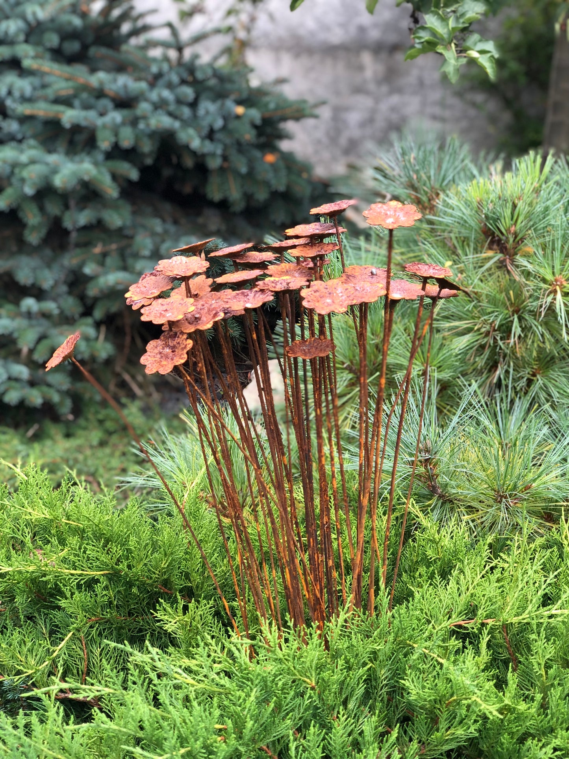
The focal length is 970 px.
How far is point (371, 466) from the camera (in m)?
1.344
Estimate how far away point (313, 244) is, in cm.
128.8
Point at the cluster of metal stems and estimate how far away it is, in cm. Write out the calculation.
Pixel: (301, 438)
Edges: (298, 626), (313, 210)
Size in pixels = sqrt((313 - 298)**2 + (626 - 210)**2) = 416 px
Physical size ~ 58.0 cm
Distance from the camera = focal length * physical size / size in pixels = 970 * 58.0 / 416 = 135.2 cm
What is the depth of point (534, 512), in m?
1.631
